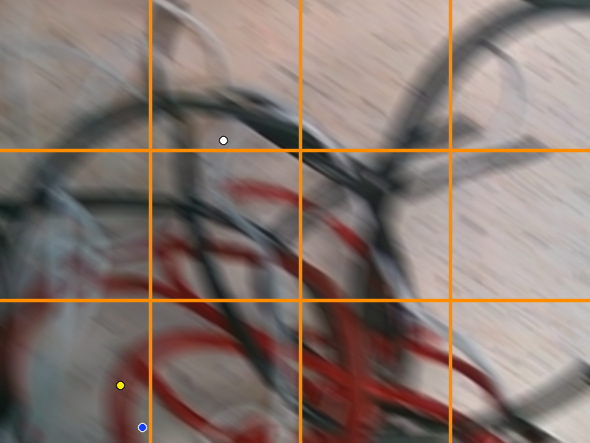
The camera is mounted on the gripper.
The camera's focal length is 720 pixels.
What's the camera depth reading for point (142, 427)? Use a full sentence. The picture puts point (142, 427) at a depth of 6.8 in.
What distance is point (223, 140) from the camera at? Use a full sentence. The camera is separated from point (223, 140) by 8.0 in.
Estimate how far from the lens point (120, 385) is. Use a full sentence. Seen from the camera, point (120, 385) lies at a depth of 6.6 in.
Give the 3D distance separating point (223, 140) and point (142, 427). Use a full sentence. The Euclidean distance from point (223, 140) to point (142, 427) measures 3.2 in.
